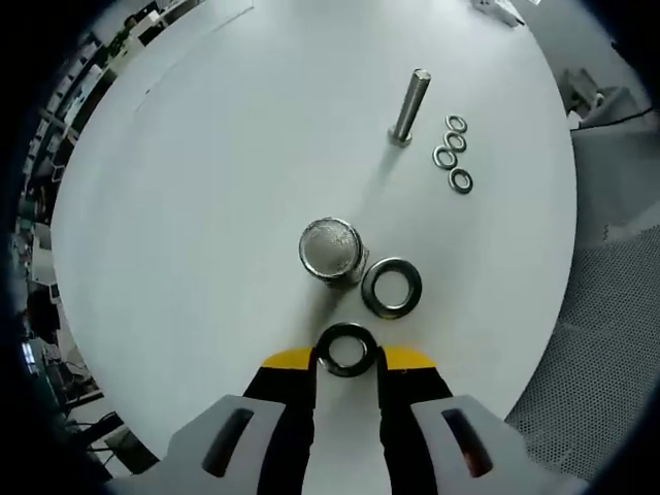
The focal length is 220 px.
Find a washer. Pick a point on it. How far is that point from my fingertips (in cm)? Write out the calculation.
Where the fingertips would meet: pixel (339, 336), depth ≈ 12.4 cm
Washer: pixel (397, 265), depth ≈ 12.4 cm
Forward = object depth - fingertip depth = 12.4 - 12.4 = 0.0 cm
Right of the fingertips ≈ 3.4 cm
Down from the fingertips ≈ -4.3 cm
Distance = √(forward² + right² + down²) = √(0.0² + 3.4² + (-4.3)²) = 5.5 cm
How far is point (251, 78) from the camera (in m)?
0.14
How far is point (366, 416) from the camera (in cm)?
11.6
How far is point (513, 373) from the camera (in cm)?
11.4
